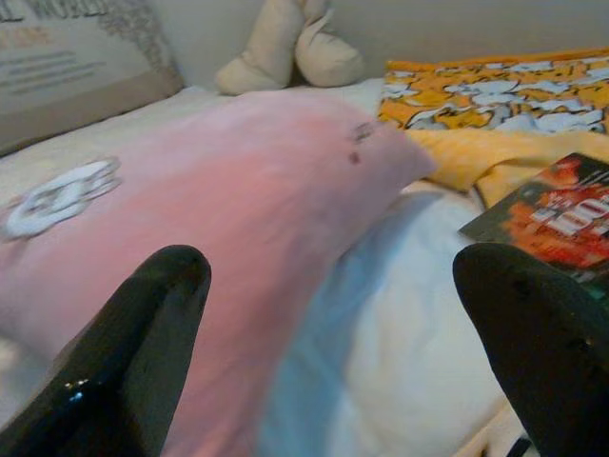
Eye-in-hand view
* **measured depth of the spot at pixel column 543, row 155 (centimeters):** 39.5
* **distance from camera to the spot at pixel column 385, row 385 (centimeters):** 26.2
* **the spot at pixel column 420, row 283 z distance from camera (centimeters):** 32.8
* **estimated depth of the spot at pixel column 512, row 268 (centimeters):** 8.0
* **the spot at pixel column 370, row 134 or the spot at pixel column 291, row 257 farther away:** spot at pixel column 370, row 134
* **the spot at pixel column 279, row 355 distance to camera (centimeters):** 21.9
